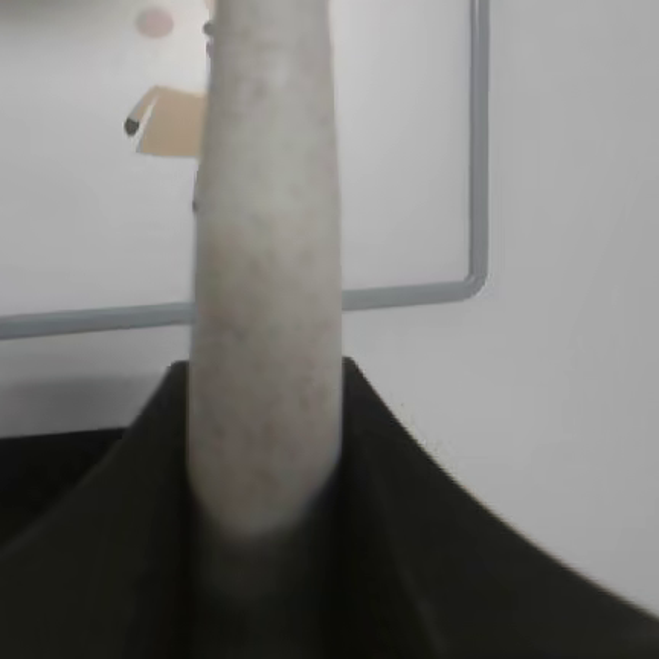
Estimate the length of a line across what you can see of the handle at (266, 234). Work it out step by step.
Physical span ≈ 1.8 cm
Opposite edges: (197, 234), (340, 234)
Span in pixels = 340 - 197 = 143 px
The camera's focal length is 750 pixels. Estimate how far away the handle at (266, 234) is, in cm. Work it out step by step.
Depth = focal length × physical span / span in pixels = 750 × 1.8 / 143 = 9.4 cm
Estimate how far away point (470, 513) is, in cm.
7.7
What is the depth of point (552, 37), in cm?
30.3
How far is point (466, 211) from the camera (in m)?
0.301
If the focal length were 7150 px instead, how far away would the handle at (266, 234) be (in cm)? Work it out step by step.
Depth = focal length × physical span / span in pixels = 7150 × 1.8 / 143 = 90.0 cm
